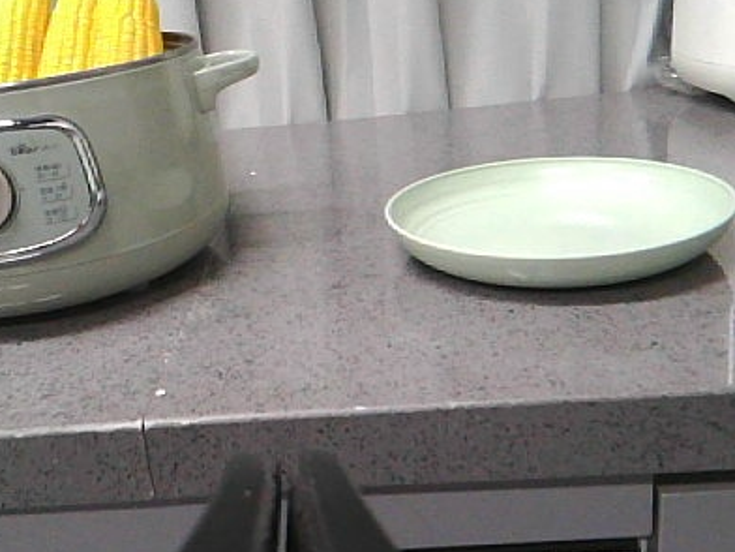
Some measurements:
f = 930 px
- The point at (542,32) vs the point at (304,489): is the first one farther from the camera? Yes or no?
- Yes
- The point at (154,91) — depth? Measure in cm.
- 51.4 centimetres
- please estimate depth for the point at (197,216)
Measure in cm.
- 55.2 centimetres
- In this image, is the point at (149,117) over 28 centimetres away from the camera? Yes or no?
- Yes
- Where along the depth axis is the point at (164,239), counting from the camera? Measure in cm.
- 52.7 centimetres
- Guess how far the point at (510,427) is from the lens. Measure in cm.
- 41.4 centimetres
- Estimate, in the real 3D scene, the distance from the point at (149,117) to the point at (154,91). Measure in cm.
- 1.6 centimetres
